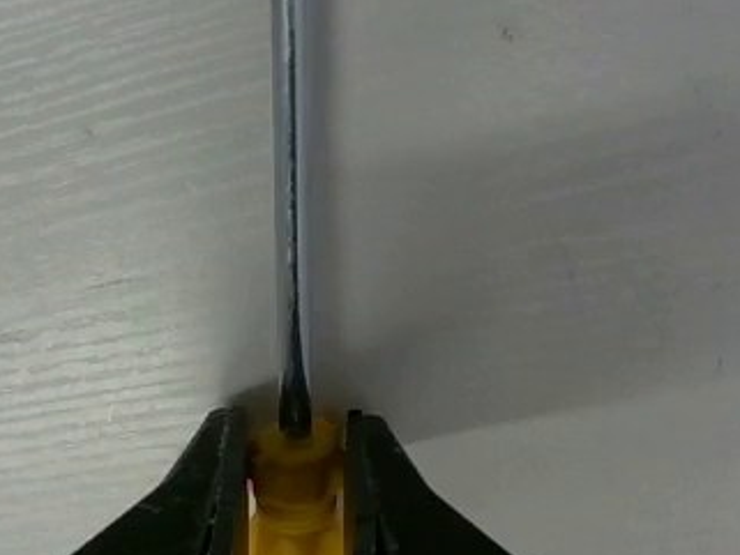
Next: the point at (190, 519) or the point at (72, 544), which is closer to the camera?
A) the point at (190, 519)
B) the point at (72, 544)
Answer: A)
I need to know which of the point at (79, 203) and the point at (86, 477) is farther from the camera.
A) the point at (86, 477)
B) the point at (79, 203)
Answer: A)
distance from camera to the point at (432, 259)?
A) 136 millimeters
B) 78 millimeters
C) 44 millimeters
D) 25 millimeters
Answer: A)
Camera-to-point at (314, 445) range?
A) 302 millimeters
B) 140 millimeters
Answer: B)
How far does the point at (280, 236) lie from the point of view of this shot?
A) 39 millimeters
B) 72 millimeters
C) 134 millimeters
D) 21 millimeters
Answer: C)
